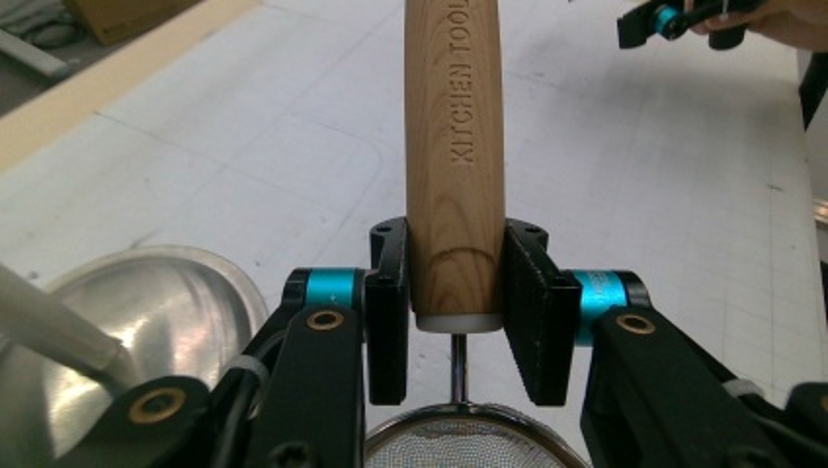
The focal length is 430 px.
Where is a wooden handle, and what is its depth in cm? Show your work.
Location: (452, 30)
Opposite edges: (406, 167), (501, 165)
Size in pixels = √((501 - 406)² + (167 - 165)²) = 95 px
True size ≈ 2.1 cm
Depth = focal length · true size / size in pixels = 430 · 2.1 / 95 = 9.5 cm
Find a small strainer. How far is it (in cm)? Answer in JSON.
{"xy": [461, 433], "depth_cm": 8.9}
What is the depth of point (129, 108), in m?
0.331
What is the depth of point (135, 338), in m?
0.215
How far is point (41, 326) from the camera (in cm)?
15.9
